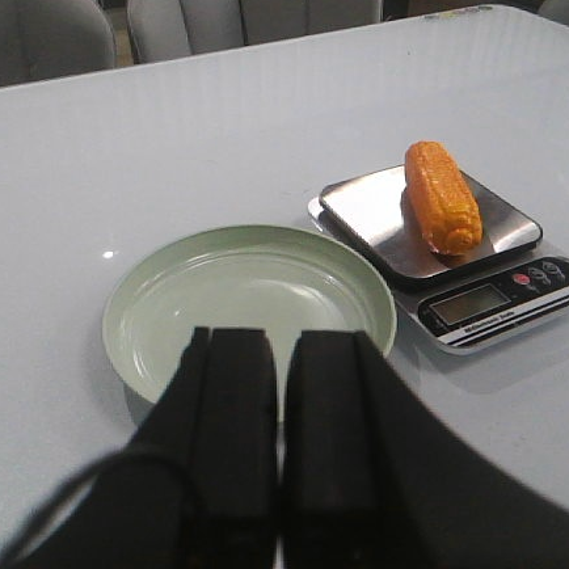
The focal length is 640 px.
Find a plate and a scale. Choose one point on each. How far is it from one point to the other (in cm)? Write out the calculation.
Plate: at (285, 281), depth ≈ 49.1 cm
Scale: at (477, 299), depth ≈ 45.3 cm
Gap across the image ≈ 13.5 cm
Depth gap = 49.1 - 45.3 = 3.8 cm
Distance = √(gap across the image² + depth gap²) = √(13.5² + 3.8²) = 14.0 cm
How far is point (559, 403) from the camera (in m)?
0.409
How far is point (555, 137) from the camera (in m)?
0.707
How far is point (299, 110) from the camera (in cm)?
76.6
